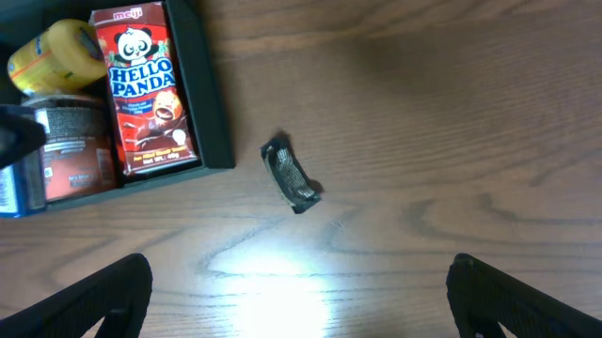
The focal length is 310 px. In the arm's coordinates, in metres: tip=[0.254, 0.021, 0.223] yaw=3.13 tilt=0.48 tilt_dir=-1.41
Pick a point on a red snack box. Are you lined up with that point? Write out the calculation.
Red snack box: pixel (133, 32)
Going straight down, the gripper lands at: (317, 209)
Gap right in the image ~ -0.154 m
Gap up in the image ~ 0.154 m
Image right, in the arm's axes = (cos(yaw), sin(yaw)) = (cos(3.13), sin(3.13)) = (-1.000, 0.012)
Image up, in the arm's axes = (-sin(yaw), cos(yaw)) = (-0.012, -1.000)
Move = gap right * image right + gap up * image up = -0.154 * (-1.000, 0.012) + 0.154 * (-0.012, -1.000) = (0.152, -0.156) m
New position = tip + move = (0.254, 0.021) + (0.152, -0.156) = (0.406, -0.135) m
Distance to move = sqrt(0.152**2 + (-0.156)**2) = 0.218 m
Lined up (within 0.02 m)? 0.218 >= 0.02, so no
